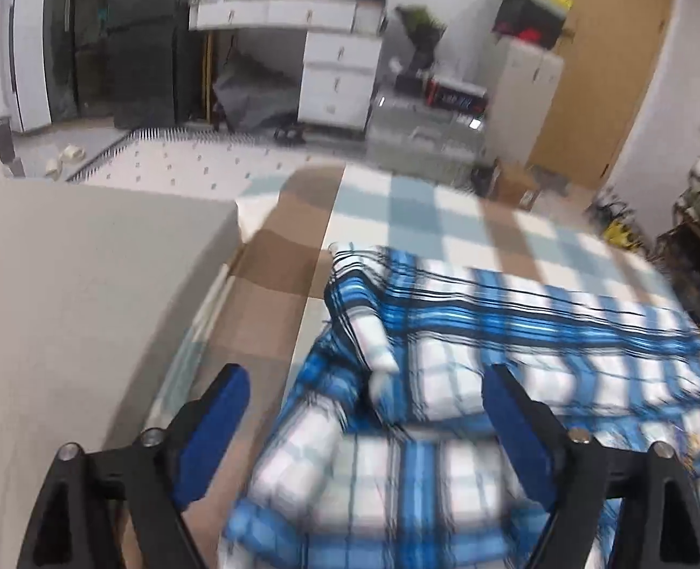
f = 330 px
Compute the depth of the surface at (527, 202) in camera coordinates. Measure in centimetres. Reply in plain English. The depth of the surface at (527, 202) is 120.0cm.
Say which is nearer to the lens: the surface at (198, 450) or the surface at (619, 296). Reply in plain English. Of the surface at (198, 450) and the surface at (619, 296), the one in front from the camera's view is the surface at (198, 450).
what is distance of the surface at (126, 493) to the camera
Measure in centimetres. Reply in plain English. The distance from the camera to the surface at (126, 493) is 4.8cm.
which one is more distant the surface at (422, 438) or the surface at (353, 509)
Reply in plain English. Depth comparison of the surface at (422, 438) and the surface at (353, 509): the farther is the surface at (422, 438).
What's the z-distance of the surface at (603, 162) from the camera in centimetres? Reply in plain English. The distance between the lens and the surface at (603, 162) is 167.7cm.
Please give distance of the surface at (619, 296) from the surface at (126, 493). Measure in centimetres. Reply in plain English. The actual distance between the surface at (619, 296) and the surface at (126, 493) is close to 51.6cm.
